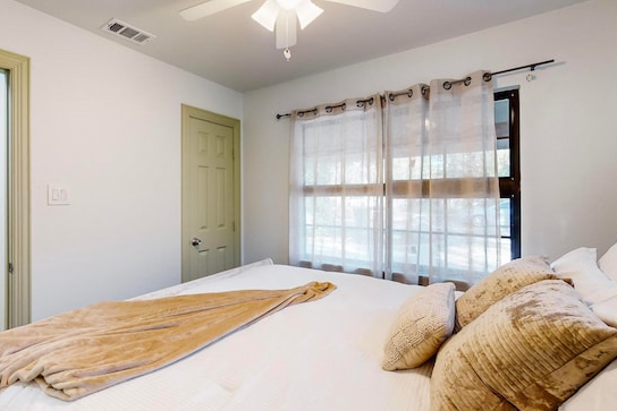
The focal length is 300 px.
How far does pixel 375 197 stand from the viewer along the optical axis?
8.34ft

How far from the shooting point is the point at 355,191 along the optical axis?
8.73 feet

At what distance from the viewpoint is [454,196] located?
7.26 ft

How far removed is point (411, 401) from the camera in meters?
0.84

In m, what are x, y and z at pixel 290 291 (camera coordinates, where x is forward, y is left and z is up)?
(1.67, 0.10, -0.47)

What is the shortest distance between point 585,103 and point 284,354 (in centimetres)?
231

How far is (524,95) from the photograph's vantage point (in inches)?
80.0

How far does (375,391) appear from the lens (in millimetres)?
884

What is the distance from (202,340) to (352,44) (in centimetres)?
227

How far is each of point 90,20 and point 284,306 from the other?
2.28 meters

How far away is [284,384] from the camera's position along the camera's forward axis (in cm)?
91

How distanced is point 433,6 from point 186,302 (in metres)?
2.27

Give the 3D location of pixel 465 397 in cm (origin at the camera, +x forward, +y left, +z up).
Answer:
(69, -35, -43)

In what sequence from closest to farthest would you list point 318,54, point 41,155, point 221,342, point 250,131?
point 221,342 → point 41,155 → point 318,54 → point 250,131

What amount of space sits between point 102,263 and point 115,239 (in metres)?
0.19

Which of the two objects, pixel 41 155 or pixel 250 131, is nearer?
pixel 41 155

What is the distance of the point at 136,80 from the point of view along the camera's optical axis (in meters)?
2.42

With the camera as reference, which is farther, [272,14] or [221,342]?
[272,14]

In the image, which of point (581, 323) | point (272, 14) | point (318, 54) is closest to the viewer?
point (581, 323)

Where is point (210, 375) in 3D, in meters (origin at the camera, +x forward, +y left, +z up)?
(0.97, 0.31, -0.54)

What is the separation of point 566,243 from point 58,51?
11.8ft

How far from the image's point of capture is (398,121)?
2462mm

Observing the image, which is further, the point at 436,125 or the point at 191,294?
the point at 436,125
